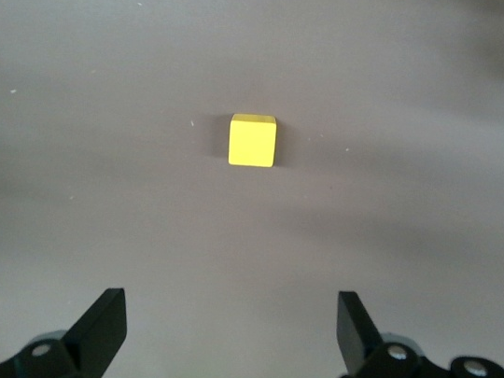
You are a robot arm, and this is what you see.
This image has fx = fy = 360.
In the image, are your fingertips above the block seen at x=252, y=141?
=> No.
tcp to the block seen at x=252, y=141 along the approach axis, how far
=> The block seen at x=252, y=141 is 0.240 metres ahead.
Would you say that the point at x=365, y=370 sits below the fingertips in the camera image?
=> Yes.
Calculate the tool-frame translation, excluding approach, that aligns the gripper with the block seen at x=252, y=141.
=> Shift 0.006 metres to the right and 0.062 metres up.
